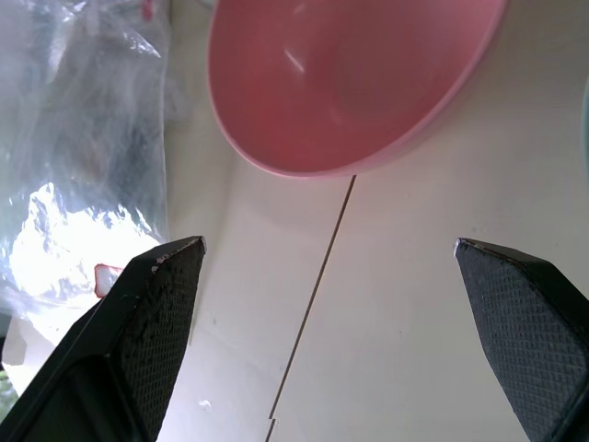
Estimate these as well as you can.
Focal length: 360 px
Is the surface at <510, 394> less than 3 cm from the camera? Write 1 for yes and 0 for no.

0

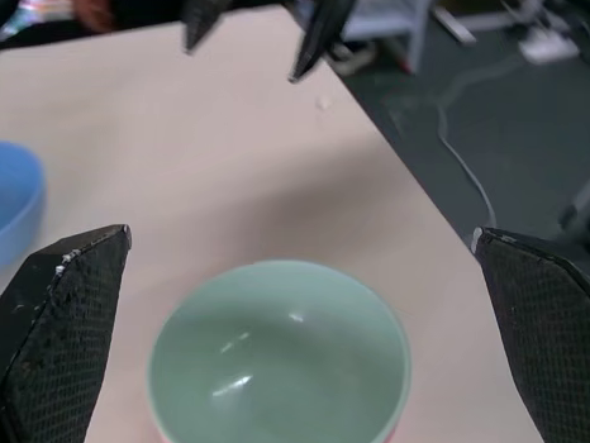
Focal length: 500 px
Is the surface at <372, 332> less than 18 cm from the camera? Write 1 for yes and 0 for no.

0

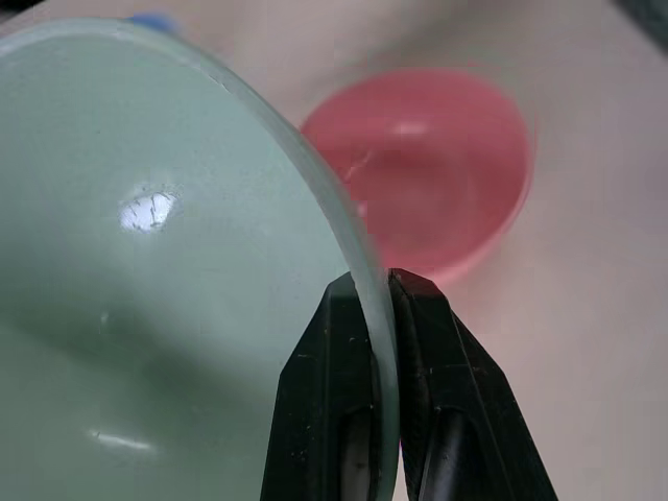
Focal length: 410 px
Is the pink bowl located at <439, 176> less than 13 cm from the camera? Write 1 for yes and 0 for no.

0

